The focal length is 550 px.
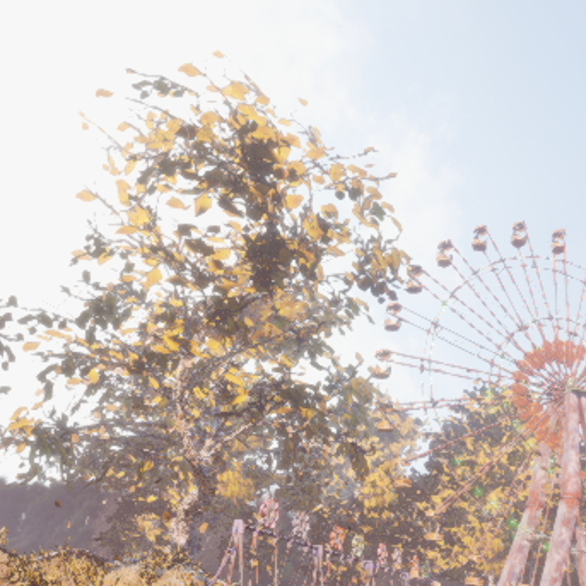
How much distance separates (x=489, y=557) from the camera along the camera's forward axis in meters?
51.5

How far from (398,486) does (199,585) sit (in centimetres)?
2255

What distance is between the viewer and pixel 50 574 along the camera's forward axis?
28669 millimetres

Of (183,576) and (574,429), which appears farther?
(574,429)

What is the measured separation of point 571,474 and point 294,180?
3908cm

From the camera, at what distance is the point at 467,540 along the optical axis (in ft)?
167

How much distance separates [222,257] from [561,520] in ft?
126

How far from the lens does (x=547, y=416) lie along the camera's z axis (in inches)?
2068

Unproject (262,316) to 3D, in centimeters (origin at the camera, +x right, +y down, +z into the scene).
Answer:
(-172, 176, 3506)

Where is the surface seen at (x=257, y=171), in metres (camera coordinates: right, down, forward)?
(-1.35, -5.02, 25.67)

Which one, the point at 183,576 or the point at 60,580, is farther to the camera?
the point at 183,576

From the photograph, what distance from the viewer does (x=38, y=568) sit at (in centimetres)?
2649

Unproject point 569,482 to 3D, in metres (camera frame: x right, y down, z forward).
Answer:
(26.29, 17.89, 46.69)

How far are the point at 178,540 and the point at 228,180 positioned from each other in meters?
24.9

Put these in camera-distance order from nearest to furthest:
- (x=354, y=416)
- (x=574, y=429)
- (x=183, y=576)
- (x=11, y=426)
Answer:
1. (x=11, y=426)
2. (x=183, y=576)
3. (x=354, y=416)
4. (x=574, y=429)

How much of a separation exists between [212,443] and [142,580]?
14689 mm

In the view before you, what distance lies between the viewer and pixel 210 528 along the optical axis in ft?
239

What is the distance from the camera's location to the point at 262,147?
2453 cm

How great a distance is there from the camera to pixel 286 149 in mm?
28512

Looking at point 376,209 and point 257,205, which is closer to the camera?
point 257,205

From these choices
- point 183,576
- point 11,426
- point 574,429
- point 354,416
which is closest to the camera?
point 11,426

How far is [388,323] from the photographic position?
54.9 meters

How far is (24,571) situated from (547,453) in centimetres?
4754
